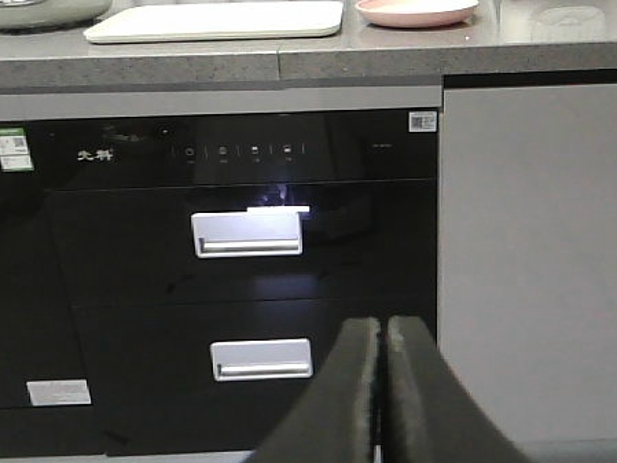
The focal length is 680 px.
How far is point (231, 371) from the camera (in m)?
1.17
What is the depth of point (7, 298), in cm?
109.3
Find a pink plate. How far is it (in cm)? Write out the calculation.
Location: (444, 14)
Edge pixels: (357, 10), (473, 10)
Size in pixels = 473 − 357 = 116 px
True size ≈ 17.9 cm
Depth = focal length × true size / size in pixels = 680 × 17.9 / 116 = 104.9 cm
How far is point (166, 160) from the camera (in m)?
1.01
